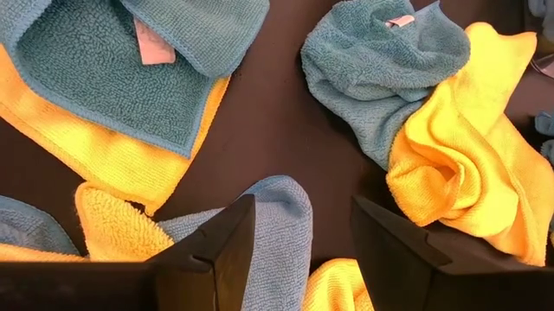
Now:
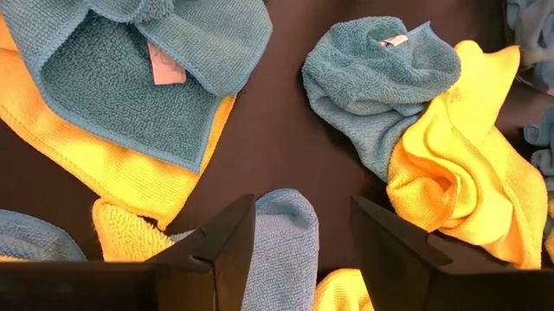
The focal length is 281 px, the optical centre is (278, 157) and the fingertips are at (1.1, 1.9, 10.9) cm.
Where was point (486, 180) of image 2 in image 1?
[492, 170]
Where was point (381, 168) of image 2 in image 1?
[381, 156]
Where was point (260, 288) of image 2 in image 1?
[250, 277]
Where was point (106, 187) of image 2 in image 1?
[93, 170]
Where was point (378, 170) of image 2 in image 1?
[378, 158]
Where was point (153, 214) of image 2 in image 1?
[141, 199]
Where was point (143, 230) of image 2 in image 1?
[129, 215]
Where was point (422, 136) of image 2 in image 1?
[426, 123]
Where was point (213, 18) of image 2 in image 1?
out of view
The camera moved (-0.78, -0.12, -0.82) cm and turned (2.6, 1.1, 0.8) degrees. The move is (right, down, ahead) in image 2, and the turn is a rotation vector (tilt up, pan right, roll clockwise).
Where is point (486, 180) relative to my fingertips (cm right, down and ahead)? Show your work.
Same point in image 1: (492, 170)
Lens distortion: small
With the camera's turn undone = (492, 170) rotated by (-2.6, -1.1, -0.8) degrees = (484, 180)
Shift in x = 484 - 486 = -2 px, too small to triangulate
Depth ≈ 24.7 cm
Right of the camera ≈ 18.5 cm
Down from the camera ≈ 2.0 cm
From the fingertips = (right, down, depth) - fingertips = (18.5, 2.0, 24.7) - (1.1, 1.9, 10.9) = (17.4, 0.1, 13.8) cm
Between the fingers? no
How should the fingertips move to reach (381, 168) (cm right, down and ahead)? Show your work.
Same point in image 1: (381, 156)
Lens distortion: small
With the camera's turn undone = (381, 156) rotated by (-2.6, -1.1, -0.8) degrees = (375, 167)
Shift in x = 375 - 381 = -6 px, too small to triangulate
Depth ≈ 25.0 cm
Right of the camera = (x - centre x) · depth / focal length = (381 - 278) · 25.0 / 281 = 9.2 cm
Down from the camera = (y - centre y) · depth / focal length = (168 - 157) · 25.0 / 281 = 1.0 cm
From the fingertips = (right, down, depth) - fingertips = (9.2, 1.0, 25.0) - (1.1, 1.9, 10.9) = (8.1, -0.9, 14.1) cm
Between the fingers? no
